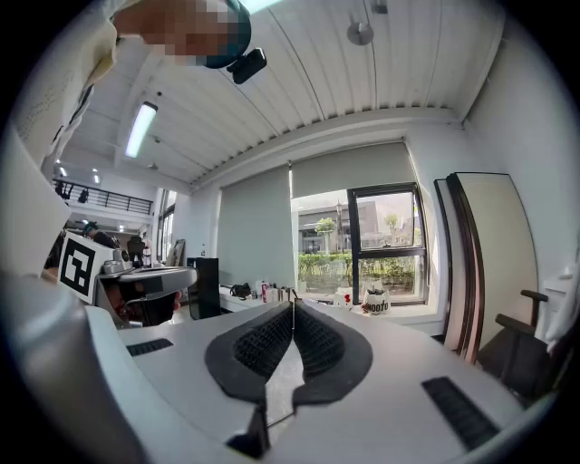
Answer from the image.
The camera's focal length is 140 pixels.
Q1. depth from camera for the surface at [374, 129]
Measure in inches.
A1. Approximately 56.4 in.

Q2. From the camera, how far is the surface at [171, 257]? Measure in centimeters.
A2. 358.0 cm or so.

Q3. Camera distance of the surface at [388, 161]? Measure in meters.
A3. It's about 1.530 m away.

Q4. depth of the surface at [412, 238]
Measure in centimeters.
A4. I'd estimate 136.6 cm.

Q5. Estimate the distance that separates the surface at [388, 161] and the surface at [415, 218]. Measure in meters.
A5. They're about 0.846 m apart.

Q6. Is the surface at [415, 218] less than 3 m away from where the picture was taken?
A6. yes

